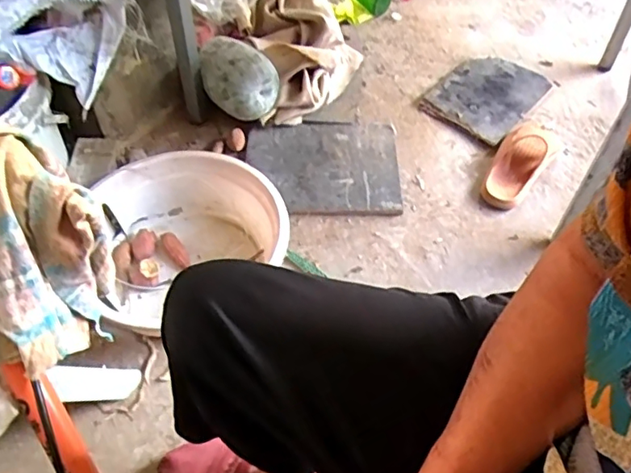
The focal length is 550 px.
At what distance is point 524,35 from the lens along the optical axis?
1.406 meters

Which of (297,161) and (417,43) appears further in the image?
(417,43)

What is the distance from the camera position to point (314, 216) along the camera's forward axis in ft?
3.301

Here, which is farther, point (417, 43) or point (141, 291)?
point (417, 43)

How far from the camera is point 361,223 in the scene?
1009mm

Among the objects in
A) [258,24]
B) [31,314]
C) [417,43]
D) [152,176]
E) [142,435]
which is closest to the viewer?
[31,314]

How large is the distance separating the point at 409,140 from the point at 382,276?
1.157 ft

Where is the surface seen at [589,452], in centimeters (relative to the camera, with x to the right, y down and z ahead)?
(15.7, 12.4, 31.3)

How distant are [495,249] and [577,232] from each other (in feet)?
2.127

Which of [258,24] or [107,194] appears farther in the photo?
[258,24]

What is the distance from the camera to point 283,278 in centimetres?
40.5

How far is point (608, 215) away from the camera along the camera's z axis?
0.301 m

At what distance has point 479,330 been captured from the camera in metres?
0.386

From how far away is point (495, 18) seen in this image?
4.831 ft

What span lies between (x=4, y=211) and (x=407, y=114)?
88.4 centimetres

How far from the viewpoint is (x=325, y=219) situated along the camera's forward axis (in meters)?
1.005

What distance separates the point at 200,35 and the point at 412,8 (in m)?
0.625

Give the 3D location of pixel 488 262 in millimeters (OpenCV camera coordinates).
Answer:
(297, 45, 938)

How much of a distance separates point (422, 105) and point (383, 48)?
262 millimetres

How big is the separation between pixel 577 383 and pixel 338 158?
799 mm

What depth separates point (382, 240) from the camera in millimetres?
984

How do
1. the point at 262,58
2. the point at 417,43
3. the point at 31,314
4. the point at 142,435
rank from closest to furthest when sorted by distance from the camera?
the point at 31,314 < the point at 142,435 < the point at 262,58 < the point at 417,43

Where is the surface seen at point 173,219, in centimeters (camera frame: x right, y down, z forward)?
(-25.8, -3.0, 98.9)
